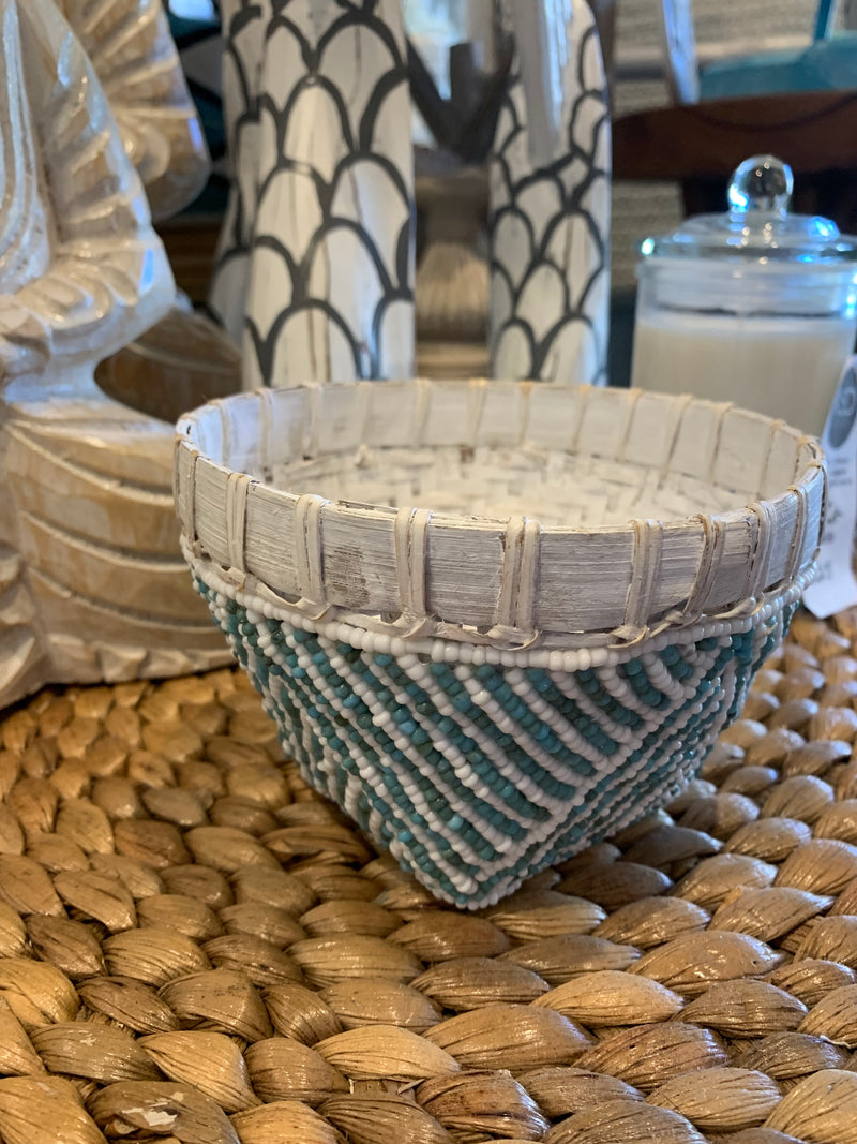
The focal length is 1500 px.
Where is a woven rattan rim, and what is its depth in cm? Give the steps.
Pixel: (510, 550)
Edges: (176, 495), (816, 523)
Size in the image = √((816 - 176)² + (523 - 495)²) = 641 px
Real size ≈ 14.4 cm
Depth = focal length · real size / size in the image = 1500 · 14.4 / 641 = 33.7 cm
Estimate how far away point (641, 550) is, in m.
0.32
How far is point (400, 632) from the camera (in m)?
0.33
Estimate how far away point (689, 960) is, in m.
0.37
